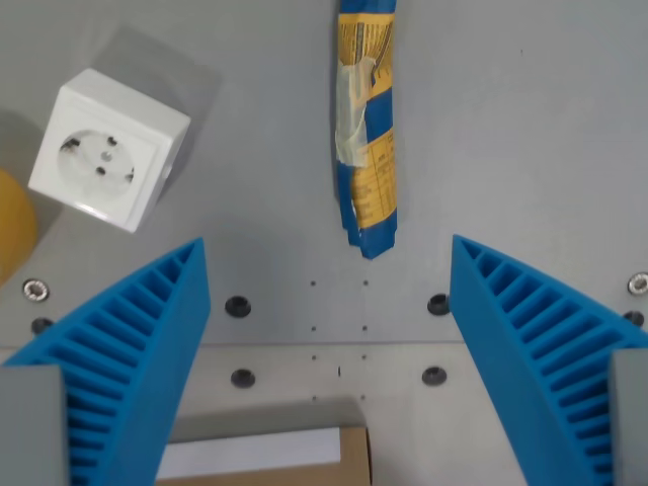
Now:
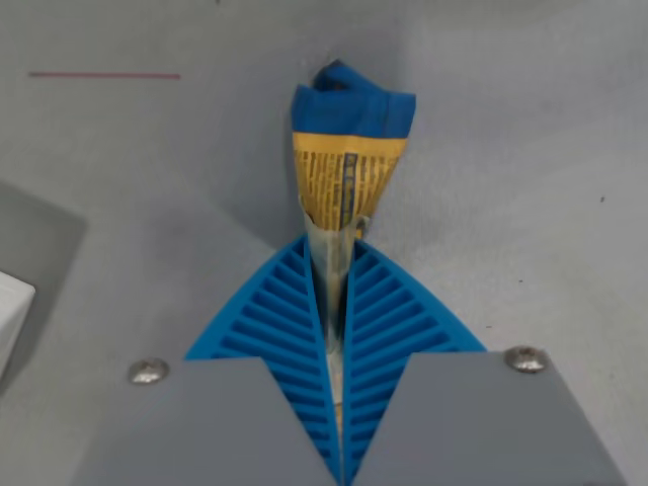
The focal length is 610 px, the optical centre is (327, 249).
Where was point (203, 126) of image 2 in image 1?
[276, 21]
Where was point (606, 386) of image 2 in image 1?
[518, 182]
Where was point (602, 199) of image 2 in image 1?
[505, 59]
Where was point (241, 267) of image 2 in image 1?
[297, 109]
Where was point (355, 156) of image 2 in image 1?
[363, 24]
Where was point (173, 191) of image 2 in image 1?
[259, 62]
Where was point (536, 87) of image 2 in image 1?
out of view
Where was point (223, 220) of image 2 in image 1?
[287, 79]
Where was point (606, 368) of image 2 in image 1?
[516, 170]
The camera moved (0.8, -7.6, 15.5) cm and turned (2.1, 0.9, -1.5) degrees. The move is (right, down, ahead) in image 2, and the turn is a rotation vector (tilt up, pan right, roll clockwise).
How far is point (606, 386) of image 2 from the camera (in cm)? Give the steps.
Match in image 1: (518, 182)
Lens distortion: small
Corrected for the turn = (518, 182) rotated by (-2.1, -0.9, 1.5) degrees = (508, 210)
Shift in y = 210 − 386 = -176 px
Pixels from centre = 210 − 249 = -39 px
Depth = (focal length × move down − pixels from centre × move ahead) / shift = (610 × (-7.6) − (-39) × 15.5) / (-176) = (-4636 − (-604.5)) / (-176) = -4031.5 / (-176) = 22.9 cm
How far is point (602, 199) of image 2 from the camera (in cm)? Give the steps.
Match in image 1: (505, 59)
Lens distortion: small
Corrected for the turn = (505, 59) rotated by (-2.1, -0.9, 1.5) degrees = (497, 89)
Shift in y = 89 − 199 = -110 px
Pixels from centre = 89 − 249 = -160 px
Depth = (focal length × move down − pixels from centre × move ahead) / shift = (610 × (-7.6) − (-160) × 15.5) / (-110) = (-4636 − (-2480)) / (-110) = -2156 / (-110) = 19.6 cm
